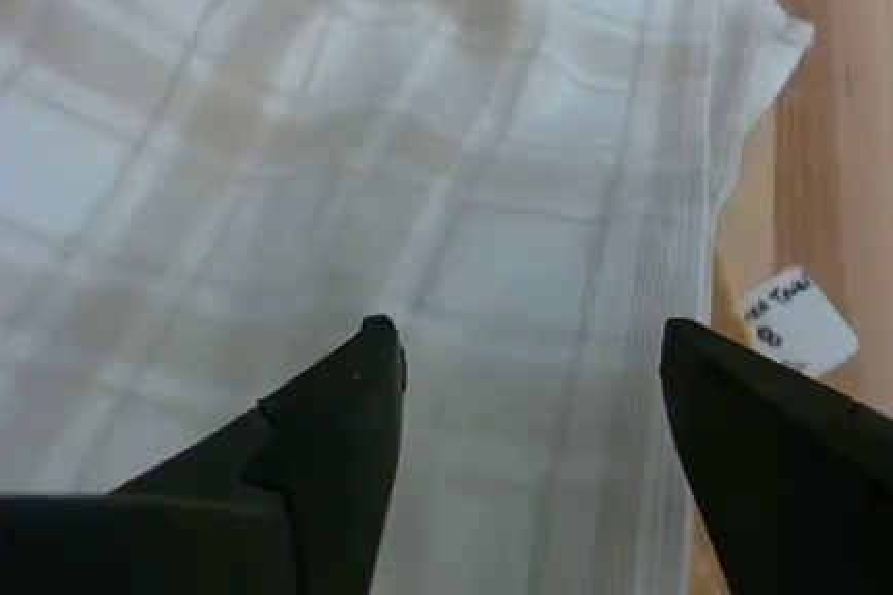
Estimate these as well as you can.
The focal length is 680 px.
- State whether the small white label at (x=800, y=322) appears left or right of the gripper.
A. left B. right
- B
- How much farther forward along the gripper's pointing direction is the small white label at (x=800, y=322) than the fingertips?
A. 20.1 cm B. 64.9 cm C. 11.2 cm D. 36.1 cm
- C
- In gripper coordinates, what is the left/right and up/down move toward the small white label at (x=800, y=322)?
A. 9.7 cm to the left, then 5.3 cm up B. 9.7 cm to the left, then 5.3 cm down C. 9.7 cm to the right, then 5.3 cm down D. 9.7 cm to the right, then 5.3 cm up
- C
